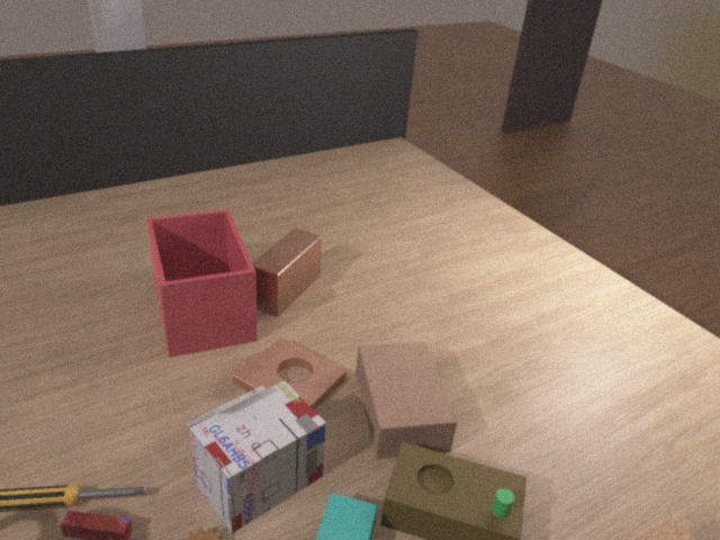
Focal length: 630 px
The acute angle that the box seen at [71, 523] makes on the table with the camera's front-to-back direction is 87°.
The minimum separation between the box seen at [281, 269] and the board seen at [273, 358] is 5.4 centimetres.
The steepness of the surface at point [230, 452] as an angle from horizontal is 0°.
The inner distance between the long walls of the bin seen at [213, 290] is 9.3 centimetres.
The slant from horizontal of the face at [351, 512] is 0°.
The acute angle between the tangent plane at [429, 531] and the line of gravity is 0°.
